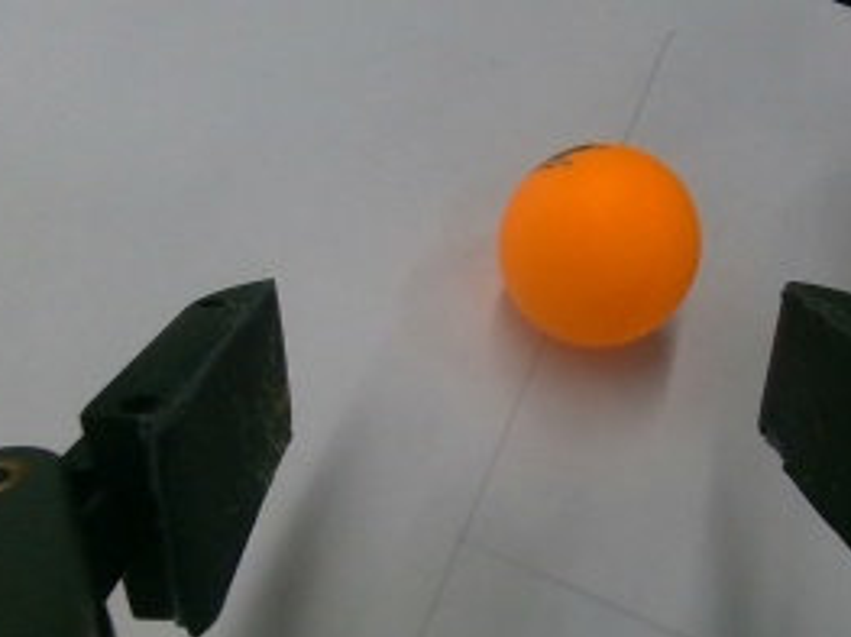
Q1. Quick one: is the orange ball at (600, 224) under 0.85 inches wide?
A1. No.

